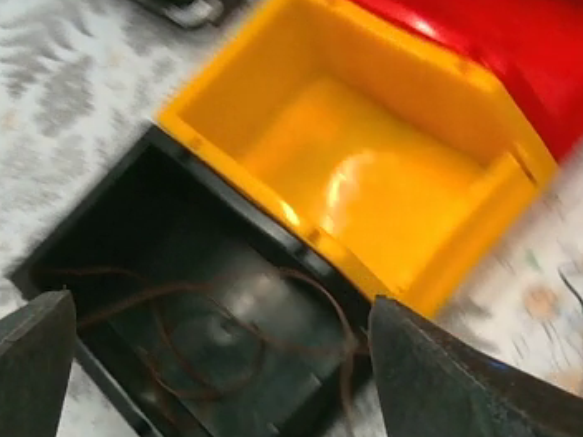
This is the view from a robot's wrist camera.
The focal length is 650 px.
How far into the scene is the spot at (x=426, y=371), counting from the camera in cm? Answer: About 10.9 cm.
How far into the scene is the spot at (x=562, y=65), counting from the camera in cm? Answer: About 40.4 cm.
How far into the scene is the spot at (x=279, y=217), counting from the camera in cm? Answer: About 32.2 cm.
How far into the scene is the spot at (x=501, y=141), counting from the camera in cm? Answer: About 35.0 cm.
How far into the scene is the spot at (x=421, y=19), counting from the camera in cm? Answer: About 34.8 cm.
